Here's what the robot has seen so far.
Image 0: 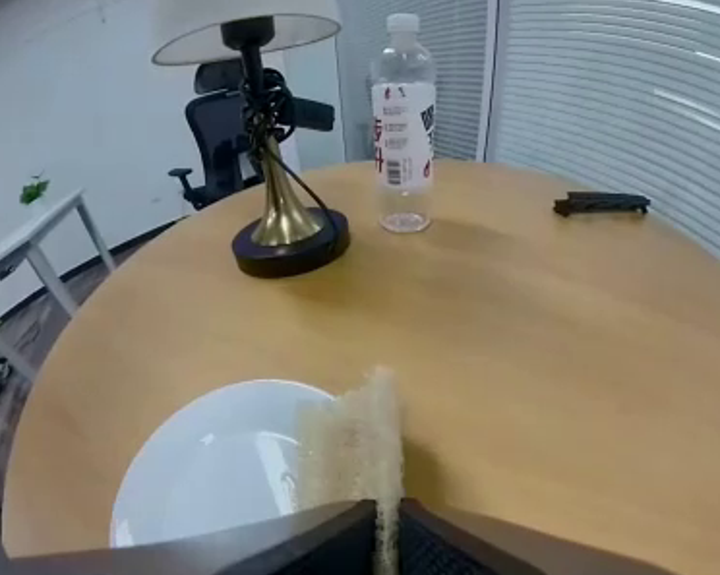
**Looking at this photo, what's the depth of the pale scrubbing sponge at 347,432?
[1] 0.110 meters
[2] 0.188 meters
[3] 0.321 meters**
[1] 0.110 meters

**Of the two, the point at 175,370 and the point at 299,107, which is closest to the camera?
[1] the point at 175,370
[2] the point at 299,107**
[1] the point at 175,370

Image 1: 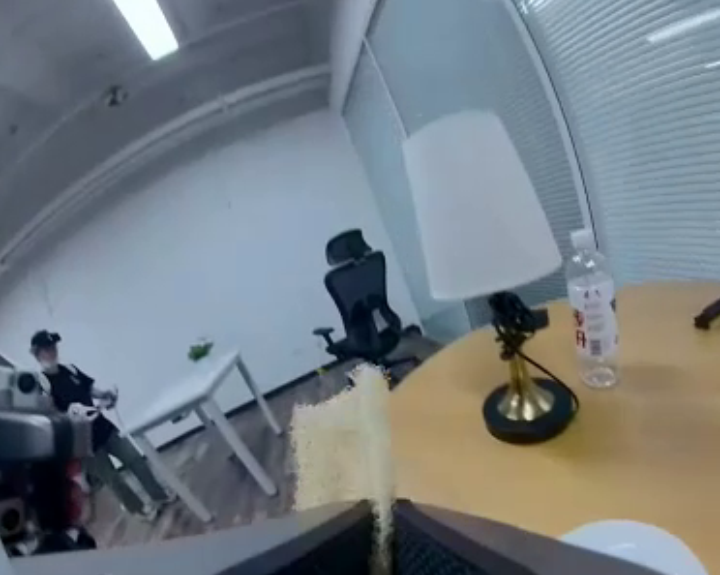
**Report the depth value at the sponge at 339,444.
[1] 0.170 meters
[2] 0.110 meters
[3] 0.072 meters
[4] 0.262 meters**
[2] 0.110 meters

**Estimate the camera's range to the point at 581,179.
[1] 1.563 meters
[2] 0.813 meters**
[2] 0.813 meters

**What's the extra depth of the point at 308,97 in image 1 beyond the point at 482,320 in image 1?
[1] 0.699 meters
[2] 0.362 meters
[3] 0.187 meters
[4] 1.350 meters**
[4] 1.350 meters

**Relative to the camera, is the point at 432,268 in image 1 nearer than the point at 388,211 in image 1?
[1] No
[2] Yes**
[2] Yes

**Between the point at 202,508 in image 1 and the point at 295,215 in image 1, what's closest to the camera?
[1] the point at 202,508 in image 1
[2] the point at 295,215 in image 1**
[1] the point at 202,508 in image 1

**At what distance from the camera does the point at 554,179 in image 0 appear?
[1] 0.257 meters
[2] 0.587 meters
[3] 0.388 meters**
[2] 0.587 meters

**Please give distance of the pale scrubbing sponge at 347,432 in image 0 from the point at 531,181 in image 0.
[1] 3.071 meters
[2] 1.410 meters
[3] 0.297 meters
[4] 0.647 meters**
[4] 0.647 meters

